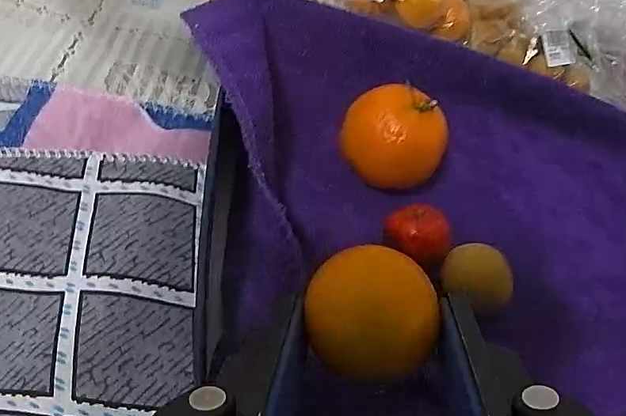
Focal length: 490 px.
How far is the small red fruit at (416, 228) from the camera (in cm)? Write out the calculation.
Real size ≈ 2.4 cm
Opposite edges: (393, 213), (449, 250)
Apparent size = √((449 - 393)² + (250 - 213)²) = 67 px
Distance = focal length × real size / apparent size = 490 × 2.4 / 67 = 17.6 cm
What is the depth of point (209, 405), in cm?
7.3
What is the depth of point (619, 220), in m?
0.261
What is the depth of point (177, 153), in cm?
17.1
